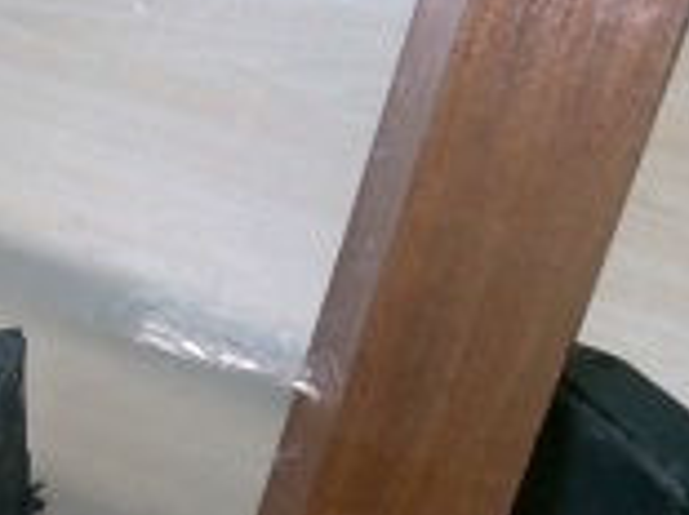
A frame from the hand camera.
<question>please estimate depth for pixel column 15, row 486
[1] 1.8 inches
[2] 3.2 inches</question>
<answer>2</answer>
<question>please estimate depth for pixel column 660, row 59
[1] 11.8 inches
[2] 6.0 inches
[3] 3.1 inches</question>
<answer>3</answer>
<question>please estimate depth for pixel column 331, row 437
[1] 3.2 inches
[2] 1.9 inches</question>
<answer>1</answer>
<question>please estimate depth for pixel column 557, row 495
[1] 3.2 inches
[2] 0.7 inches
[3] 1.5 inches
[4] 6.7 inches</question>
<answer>1</answer>
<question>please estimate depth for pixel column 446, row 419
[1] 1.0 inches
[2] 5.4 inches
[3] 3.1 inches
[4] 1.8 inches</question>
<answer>3</answer>
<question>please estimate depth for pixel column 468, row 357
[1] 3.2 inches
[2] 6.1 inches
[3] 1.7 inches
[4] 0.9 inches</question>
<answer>1</answer>
